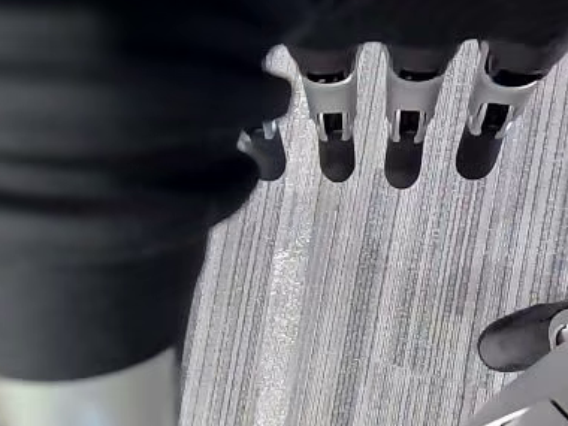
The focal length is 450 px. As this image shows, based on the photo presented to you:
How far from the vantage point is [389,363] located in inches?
22.38

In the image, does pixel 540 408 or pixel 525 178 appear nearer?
pixel 540 408

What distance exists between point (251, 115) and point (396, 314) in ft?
1.80

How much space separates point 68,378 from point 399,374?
0.56 meters

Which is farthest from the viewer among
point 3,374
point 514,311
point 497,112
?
point 514,311

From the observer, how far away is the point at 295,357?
617 millimetres

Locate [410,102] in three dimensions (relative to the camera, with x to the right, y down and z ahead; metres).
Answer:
(0.041, -0.035, 0.145)

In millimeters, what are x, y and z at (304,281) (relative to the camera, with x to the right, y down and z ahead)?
(29, 96, 622)

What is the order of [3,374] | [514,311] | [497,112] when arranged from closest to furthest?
[3,374]
[497,112]
[514,311]

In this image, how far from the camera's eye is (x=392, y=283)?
1.894ft

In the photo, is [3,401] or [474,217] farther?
[474,217]

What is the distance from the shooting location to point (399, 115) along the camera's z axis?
0.15m

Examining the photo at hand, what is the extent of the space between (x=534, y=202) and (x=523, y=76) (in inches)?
18.65

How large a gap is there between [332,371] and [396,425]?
0.11 metres

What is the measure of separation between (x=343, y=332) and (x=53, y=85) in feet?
1.91

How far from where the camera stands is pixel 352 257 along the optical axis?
0.60 metres

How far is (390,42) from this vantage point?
0.09m

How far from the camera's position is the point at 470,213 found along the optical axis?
0.55 m

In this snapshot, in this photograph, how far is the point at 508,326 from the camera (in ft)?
1.59

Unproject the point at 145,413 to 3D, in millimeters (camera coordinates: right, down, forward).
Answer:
(-21, 31, 68)

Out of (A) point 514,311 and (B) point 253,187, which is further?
(A) point 514,311

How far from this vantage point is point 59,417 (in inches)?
2.50

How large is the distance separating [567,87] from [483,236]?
20.4cm
